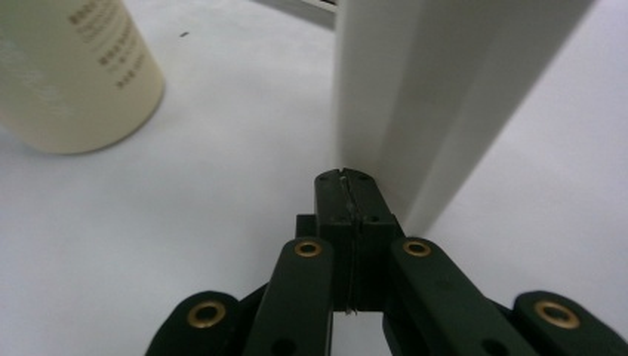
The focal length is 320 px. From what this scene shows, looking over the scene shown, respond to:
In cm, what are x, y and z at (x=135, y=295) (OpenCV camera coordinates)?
(-7.0, 4.7, 12.7)

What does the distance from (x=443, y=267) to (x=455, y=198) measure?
0.285ft

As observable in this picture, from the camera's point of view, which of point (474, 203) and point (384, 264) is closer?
point (384, 264)

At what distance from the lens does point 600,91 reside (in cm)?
17.5

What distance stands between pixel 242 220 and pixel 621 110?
20.1 centimetres

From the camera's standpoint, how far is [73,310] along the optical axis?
12.4cm

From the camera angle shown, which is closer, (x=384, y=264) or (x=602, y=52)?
(x=384, y=264)

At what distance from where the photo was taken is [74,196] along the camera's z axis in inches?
5.92

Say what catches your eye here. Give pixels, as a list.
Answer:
- white bottle (437, 89)

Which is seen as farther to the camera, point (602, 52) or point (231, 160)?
point (602, 52)

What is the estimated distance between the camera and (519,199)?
0.470 feet

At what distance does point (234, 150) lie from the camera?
161mm

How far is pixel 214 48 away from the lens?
0.666 ft

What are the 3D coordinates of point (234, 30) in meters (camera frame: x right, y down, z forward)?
(-0.052, -0.097, 0.211)

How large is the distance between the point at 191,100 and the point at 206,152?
39 millimetres

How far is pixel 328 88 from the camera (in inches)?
7.15

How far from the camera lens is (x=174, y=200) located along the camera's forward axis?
0.485ft

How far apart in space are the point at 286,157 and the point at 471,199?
3.44 inches
